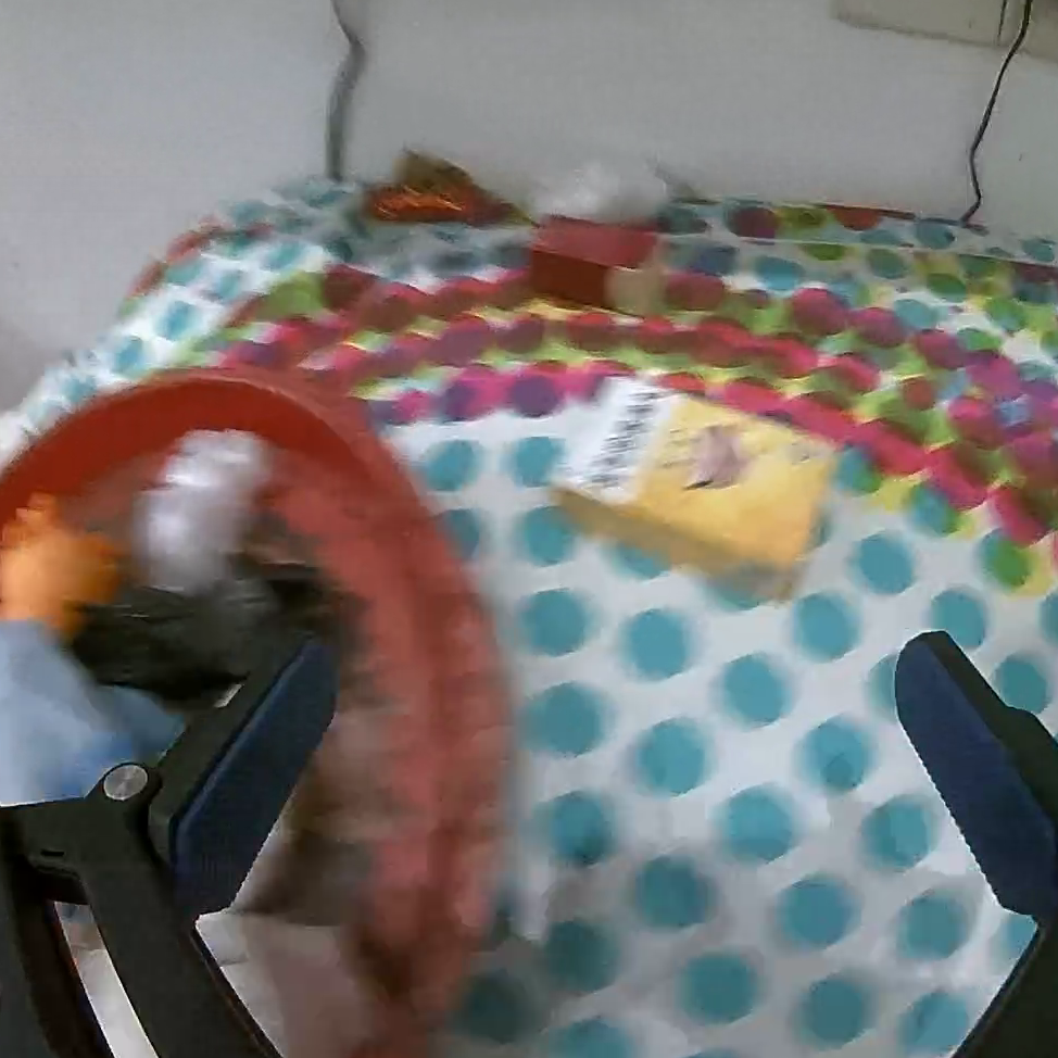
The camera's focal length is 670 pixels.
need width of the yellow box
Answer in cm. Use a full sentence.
Side to side, the width of the yellow box is about 5.6 cm.

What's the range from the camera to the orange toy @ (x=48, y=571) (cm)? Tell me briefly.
The orange toy @ (x=48, y=571) sits 19.0 cm from the camera.

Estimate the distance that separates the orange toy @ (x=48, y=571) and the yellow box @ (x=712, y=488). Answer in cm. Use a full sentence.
In the real scene, the orange toy @ (x=48, y=571) and the yellow box @ (x=712, y=488) are separated by 25.9 cm, point to point.

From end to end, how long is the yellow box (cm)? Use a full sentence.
The longest measurement of the yellow box is around 8.4 cm.

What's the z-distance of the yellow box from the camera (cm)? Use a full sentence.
The camera is separated from the yellow box by 21.3 cm.

